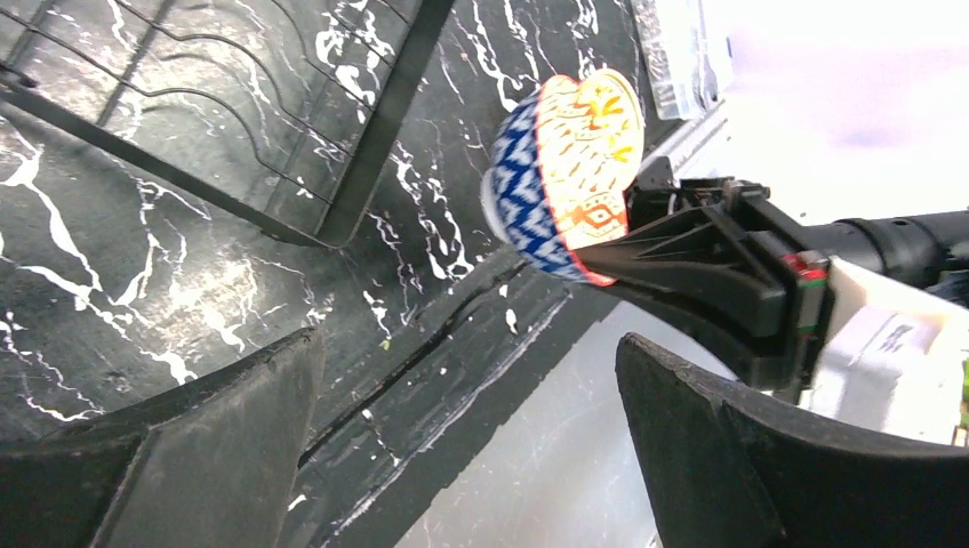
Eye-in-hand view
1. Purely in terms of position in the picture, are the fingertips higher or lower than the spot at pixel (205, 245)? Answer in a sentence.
The fingertips are lower in the picture.
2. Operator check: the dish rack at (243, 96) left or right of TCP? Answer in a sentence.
Pretty sure it's left.
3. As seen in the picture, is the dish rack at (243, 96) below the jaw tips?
No.
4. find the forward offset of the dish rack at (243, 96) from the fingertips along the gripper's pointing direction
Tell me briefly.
19.9 cm or so.
